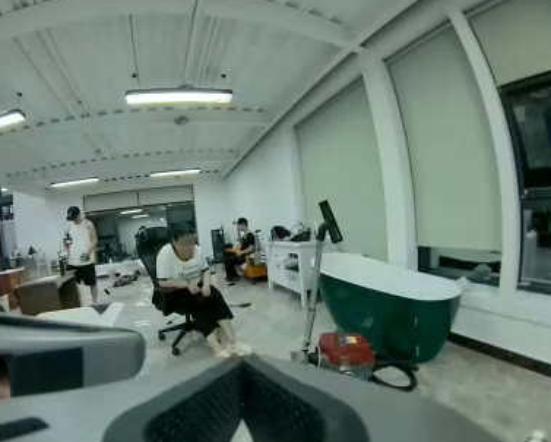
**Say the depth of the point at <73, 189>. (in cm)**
408.0 cm

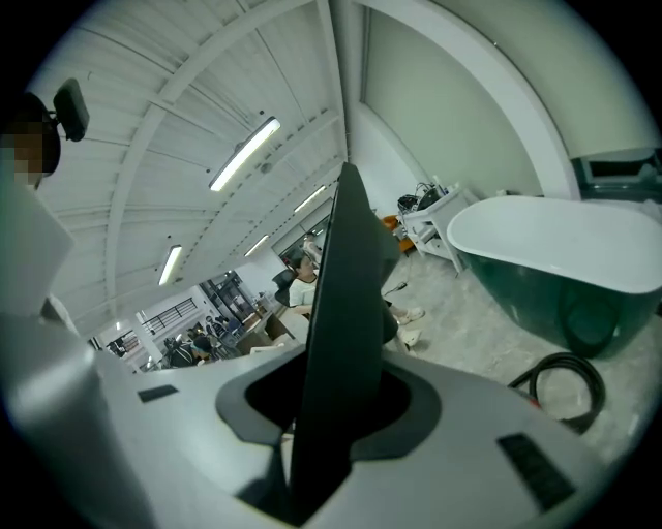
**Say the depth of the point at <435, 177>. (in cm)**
126.0 cm

